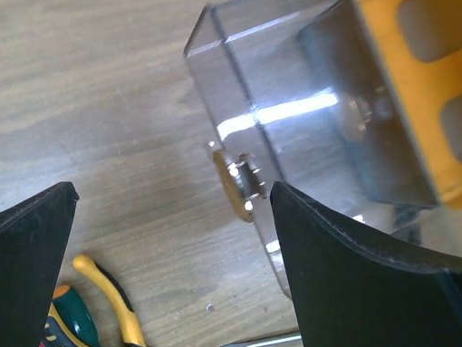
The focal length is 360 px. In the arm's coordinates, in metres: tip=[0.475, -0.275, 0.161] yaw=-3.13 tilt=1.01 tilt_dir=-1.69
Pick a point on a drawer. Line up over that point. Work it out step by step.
Drawer: pixel (320, 97)
Where the gripper would land: (144, 189)
Error right in the image ≈ 0.151 m
Error up in the image ≈ 0.079 m
Image right, in the arm's axes = (cos(yaw), sin(yaw)) = (cos(-3.13), sin(-3.13)) = (-1.000, -0.012)
Image up, in the arm's axes = (-sin(yaw), cos(yaw)) = (0.012, -1.000)
Move = error right * image right + error up * image up = 0.151 * (-1.000, -0.012) + 0.079 * (0.012, -1.000) = (-0.150, -0.081) m
Goal = tip + move = (0.475, -0.275) + (-0.150, -0.081) = (0.325, -0.356) m
Distance to move = sqrt((-0.150)^2 + (-0.081)^2) = 0.170 m
Lined up before moving (within 0.02 m)? 0.170 >= 0.02, so no
